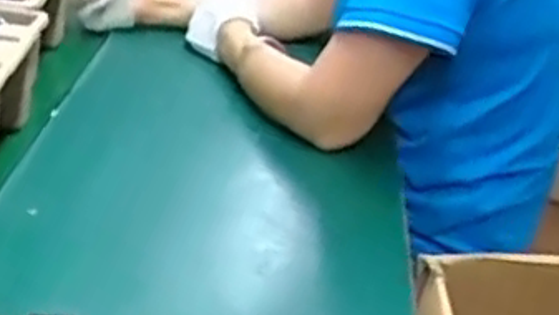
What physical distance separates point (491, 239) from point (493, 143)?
4.55 inches

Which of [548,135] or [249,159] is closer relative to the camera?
[249,159]

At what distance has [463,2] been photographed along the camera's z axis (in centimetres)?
88.8

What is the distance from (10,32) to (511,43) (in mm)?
474

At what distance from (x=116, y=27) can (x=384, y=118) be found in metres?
0.396

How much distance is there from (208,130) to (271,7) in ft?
1.001

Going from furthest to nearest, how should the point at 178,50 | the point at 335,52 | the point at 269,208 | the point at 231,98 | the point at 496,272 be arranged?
the point at 178,50 > the point at 231,98 > the point at 335,52 > the point at 269,208 > the point at 496,272

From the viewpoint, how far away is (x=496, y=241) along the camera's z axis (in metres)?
1.065

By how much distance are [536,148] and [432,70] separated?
169mm

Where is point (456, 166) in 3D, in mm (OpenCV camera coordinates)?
(186, 9, 1022)

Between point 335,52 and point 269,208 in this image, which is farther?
point 335,52

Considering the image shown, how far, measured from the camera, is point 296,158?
959mm

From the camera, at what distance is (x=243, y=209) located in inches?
33.65

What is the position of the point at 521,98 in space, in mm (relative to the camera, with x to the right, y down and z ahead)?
(246, -60, 989)

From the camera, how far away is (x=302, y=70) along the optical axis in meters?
1.020

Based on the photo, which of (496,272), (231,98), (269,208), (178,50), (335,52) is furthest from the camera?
(178,50)

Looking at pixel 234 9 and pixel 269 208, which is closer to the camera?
pixel 269 208

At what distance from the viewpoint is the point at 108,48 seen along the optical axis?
3.945ft

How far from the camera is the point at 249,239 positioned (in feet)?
2.723

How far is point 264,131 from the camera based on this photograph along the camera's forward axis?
1014mm

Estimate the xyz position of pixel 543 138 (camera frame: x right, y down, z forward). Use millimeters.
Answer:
(280, -20, 1033)

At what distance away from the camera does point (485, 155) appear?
1019 millimetres

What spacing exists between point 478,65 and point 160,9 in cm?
47.1
